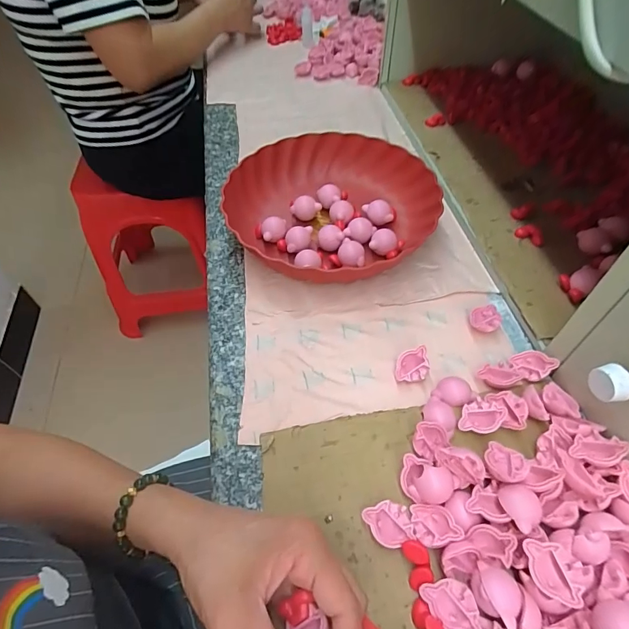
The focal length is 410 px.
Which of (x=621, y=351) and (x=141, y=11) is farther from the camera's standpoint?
(x=141, y=11)

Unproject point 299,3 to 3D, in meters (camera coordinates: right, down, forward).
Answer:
(-0.039, -0.816, 1.075)

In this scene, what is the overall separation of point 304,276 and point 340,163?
9.15 inches

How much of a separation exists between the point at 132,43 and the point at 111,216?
49.3cm

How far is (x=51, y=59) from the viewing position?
2.334ft

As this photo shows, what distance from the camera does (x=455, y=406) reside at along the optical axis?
347 millimetres

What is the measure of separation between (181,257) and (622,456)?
5.165 feet

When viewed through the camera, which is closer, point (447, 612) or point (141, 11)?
point (447, 612)

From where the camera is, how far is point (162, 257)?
1616 mm

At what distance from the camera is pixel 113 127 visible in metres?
0.812

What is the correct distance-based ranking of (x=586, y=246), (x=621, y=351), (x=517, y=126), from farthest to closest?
(x=517, y=126) > (x=586, y=246) > (x=621, y=351)

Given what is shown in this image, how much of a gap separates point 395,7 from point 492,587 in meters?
0.829

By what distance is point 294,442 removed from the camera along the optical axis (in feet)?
1.105

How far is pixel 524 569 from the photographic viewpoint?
10.37 inches

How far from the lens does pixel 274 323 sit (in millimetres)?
416

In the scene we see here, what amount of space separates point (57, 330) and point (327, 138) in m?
1.251

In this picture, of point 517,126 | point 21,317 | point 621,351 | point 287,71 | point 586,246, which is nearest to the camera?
point 621,351

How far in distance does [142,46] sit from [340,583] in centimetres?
76.2

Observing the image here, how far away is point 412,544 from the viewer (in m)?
0.274

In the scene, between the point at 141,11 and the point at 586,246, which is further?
the point at 141,11

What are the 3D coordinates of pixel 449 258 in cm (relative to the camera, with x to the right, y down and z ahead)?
(15.7, -6.5, 47.5)

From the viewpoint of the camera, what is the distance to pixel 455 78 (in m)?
0.701

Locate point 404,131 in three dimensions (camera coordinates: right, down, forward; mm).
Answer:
(145, -295, 660)
